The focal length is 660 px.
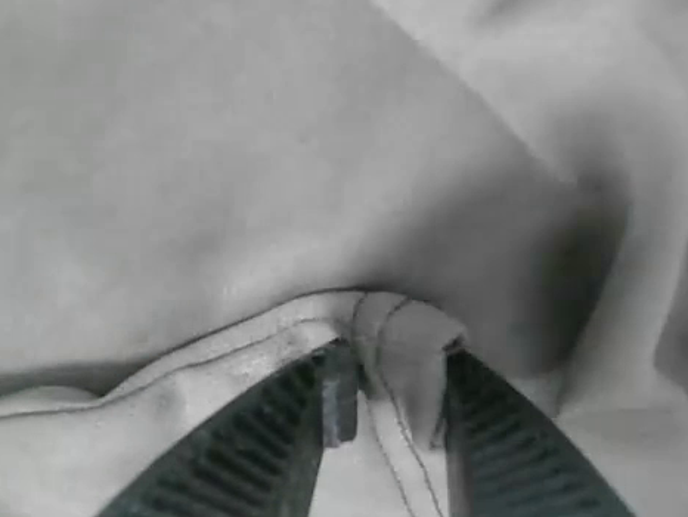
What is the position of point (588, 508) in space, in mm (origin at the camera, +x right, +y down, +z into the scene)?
(32, 33, 85)

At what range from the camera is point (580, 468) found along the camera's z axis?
0.09 m

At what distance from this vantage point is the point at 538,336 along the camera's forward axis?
0.481 ft

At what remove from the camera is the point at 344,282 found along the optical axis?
0.477 feet

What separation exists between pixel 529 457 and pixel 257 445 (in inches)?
1.57

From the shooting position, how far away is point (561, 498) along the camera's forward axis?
0.09 metres

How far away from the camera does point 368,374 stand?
13.4 cm

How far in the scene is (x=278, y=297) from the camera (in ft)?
0.48

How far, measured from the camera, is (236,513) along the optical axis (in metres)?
0.09

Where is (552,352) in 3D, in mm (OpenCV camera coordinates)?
(47, 21, 148)

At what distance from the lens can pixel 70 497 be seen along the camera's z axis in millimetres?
156

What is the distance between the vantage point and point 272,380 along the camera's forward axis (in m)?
0.12

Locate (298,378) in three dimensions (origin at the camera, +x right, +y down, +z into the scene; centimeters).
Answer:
(-0.8, 2.1, 11.7)
